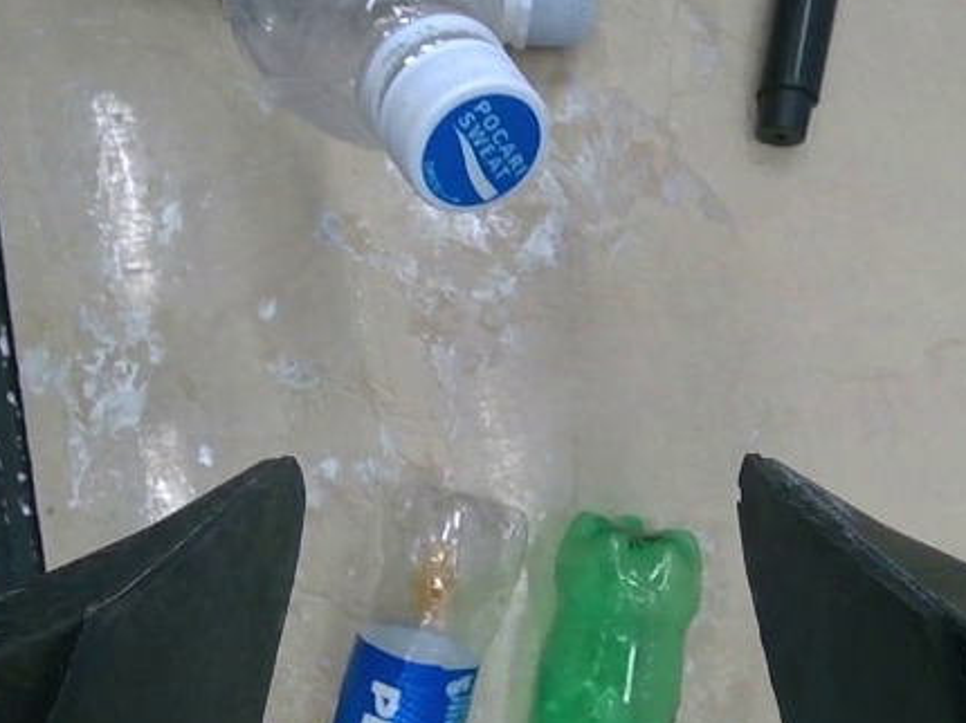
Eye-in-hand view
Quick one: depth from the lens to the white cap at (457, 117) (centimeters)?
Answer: Its depth is about 16 cm.
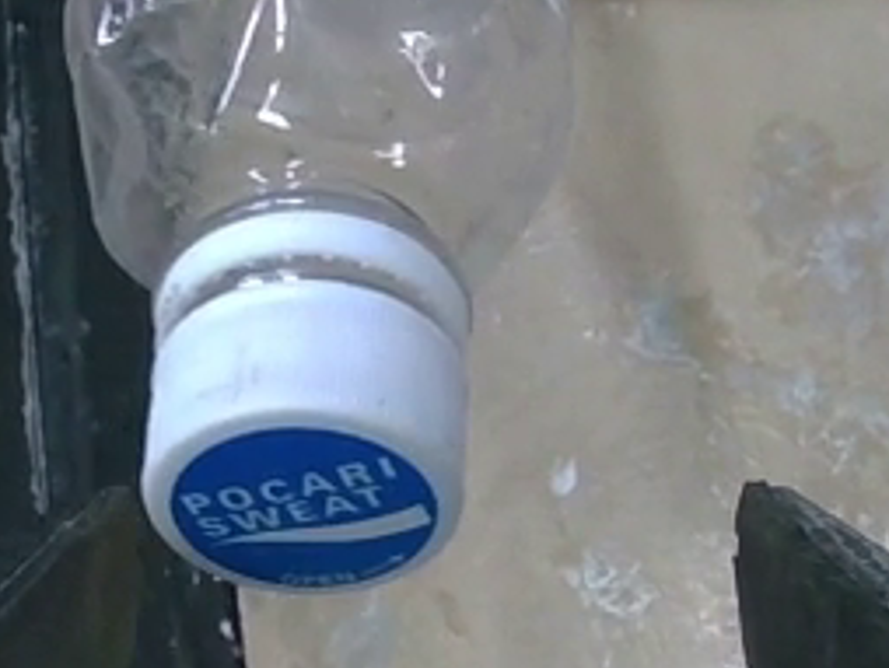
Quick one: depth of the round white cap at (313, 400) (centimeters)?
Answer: Its depth is about 12 cm.
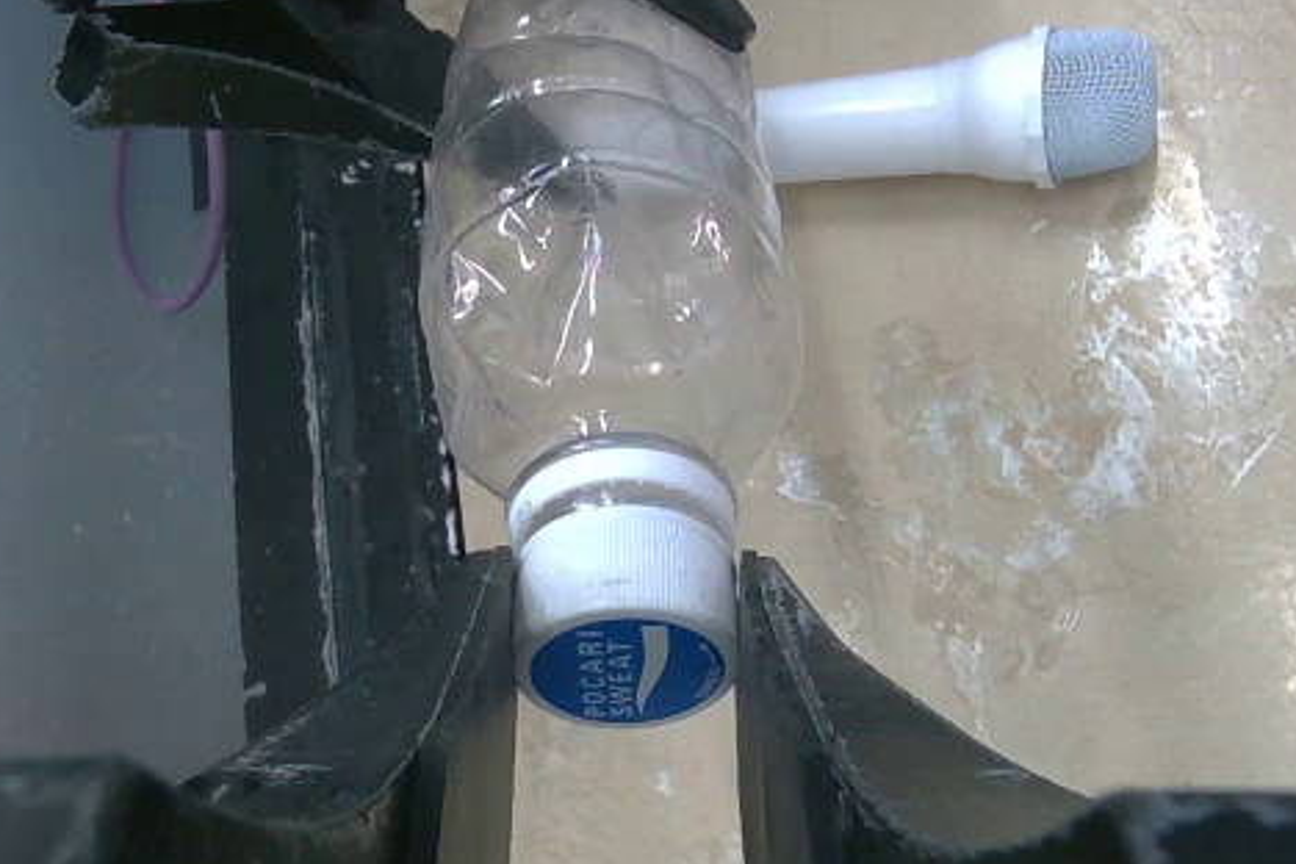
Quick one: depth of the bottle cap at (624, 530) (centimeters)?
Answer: Its depth is about 14 cm.
